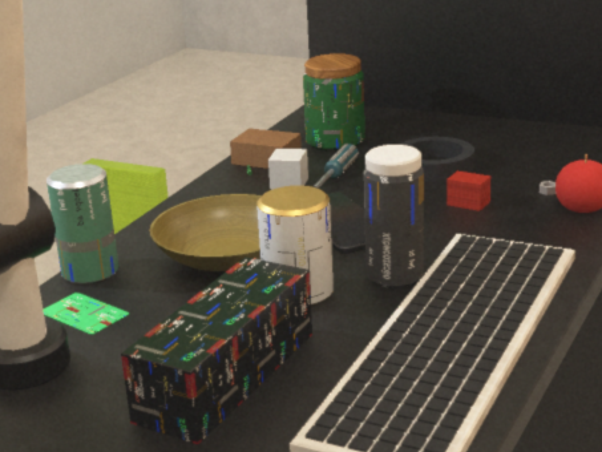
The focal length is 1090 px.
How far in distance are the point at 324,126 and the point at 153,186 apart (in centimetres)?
146.1

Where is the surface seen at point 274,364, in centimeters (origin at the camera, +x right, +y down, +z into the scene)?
(-2.5, 13.0, 101.8)

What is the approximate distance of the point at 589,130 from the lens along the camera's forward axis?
156.7cm

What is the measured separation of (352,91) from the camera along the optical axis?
151.8cm

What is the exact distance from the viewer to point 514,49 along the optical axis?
161.8 cm

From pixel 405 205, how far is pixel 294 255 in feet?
0.408

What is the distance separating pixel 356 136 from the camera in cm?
154.9

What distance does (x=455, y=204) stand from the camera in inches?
53.14

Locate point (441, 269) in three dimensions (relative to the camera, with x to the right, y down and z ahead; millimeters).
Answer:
(147, 46, 1161)

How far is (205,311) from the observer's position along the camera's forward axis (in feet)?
3.218

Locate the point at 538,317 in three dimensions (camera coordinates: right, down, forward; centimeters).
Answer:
(22.9, 8.8, 107.6)

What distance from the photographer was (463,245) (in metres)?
1.211

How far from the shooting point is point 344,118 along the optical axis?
152.8 centimetres

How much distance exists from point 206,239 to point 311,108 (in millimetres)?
330

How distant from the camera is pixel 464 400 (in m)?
0.934
